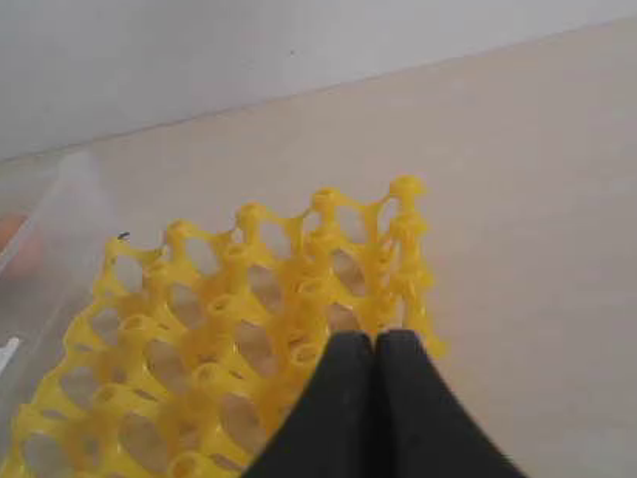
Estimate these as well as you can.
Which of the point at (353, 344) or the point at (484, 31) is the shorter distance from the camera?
The point at (353, 344).
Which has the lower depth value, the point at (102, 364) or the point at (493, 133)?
The point at (102, 364).
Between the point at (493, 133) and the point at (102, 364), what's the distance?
Approx. 31.3 cm.
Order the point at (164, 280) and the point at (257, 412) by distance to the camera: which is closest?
The point at (257, 412).
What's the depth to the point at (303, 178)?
Approx. 57.8 cm.
